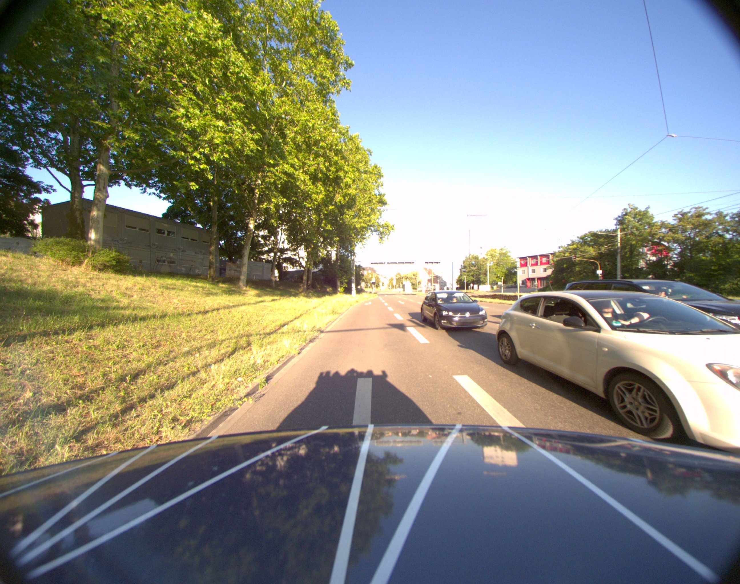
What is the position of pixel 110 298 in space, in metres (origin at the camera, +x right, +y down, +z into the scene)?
(-8.65, 0.12, 8.62)

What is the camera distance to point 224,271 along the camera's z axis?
32.9 m

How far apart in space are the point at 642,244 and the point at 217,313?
58.5 m

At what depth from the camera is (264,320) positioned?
11820mm

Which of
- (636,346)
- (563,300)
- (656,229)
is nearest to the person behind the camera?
(636,346)

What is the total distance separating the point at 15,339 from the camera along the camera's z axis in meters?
4.70

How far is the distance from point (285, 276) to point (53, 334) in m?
40.0

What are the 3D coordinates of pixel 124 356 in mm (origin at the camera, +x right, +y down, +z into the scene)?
(-4927, 1239, 5195)

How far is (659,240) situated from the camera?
37319 millimetres

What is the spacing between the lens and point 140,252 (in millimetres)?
24372

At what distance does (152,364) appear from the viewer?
516 centimetres

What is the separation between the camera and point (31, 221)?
785 inches

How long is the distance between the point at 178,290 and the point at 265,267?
28.5 m

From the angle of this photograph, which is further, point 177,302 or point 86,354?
point 177,302

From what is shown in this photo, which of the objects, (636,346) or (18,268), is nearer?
(636,346)

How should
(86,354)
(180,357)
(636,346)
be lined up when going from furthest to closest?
1. (180,357)
2. (86,354)
3. (636,346)

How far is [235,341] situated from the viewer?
768cm

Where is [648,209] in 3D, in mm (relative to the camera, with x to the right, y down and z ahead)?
(43948, -13562, 41215)

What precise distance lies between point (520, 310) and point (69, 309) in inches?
418

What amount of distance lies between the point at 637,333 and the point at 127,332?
10085 millimetres

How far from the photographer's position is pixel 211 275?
2654cm

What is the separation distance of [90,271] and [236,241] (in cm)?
2603

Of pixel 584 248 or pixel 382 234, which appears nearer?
pixel 382 234
